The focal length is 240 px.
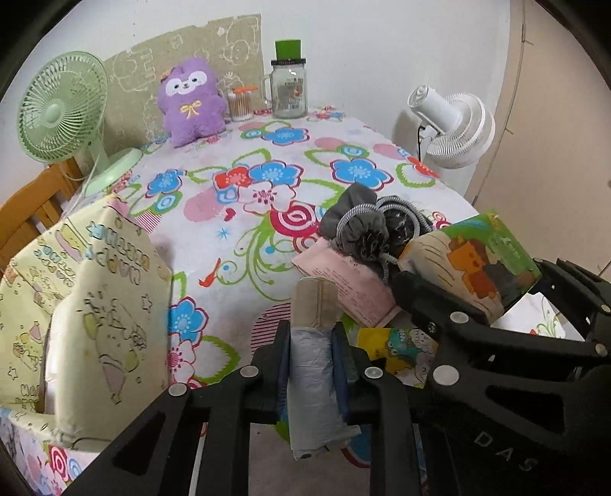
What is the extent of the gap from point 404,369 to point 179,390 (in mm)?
118

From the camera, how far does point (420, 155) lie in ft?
2.020

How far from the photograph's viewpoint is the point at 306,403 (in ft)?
0.293

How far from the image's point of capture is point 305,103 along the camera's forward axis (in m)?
0.416

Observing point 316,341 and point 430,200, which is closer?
point 316,341

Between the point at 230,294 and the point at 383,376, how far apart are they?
14.1 cm

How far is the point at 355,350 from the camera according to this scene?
9.1 centimetres

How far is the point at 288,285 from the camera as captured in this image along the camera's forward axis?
185 millimetres

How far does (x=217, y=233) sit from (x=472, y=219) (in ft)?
0.708

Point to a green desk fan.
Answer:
(61,110)

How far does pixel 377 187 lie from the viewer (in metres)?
0.266

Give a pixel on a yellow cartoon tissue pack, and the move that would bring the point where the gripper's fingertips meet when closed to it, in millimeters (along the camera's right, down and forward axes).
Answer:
(397, 351), offset (54, 16, -5)

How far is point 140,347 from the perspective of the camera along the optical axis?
0.359 feet

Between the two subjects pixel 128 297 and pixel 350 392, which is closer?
pixel 350 392

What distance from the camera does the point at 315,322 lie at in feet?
0.354

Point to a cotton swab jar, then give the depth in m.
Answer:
(241, 103), 0.413 m

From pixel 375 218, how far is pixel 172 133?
447 mm

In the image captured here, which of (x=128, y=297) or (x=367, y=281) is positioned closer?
(x=128, y=297)

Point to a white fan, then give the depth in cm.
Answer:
[455,126], 50.0 cm

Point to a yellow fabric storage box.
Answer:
[76, 305]

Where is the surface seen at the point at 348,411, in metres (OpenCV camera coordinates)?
(0.013, 0.046, 0.063)

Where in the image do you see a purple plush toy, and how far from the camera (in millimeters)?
[193, 101], 336 millimeters

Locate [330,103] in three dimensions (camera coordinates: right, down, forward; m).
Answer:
(0.065, -0.469, 0.556)
